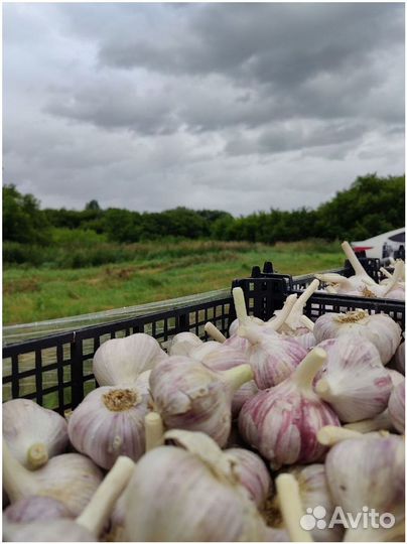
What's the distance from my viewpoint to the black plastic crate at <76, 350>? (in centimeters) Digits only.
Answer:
81.6
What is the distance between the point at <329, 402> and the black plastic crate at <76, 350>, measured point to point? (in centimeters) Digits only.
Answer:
25.2
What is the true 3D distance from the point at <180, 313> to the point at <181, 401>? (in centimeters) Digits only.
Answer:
27.9
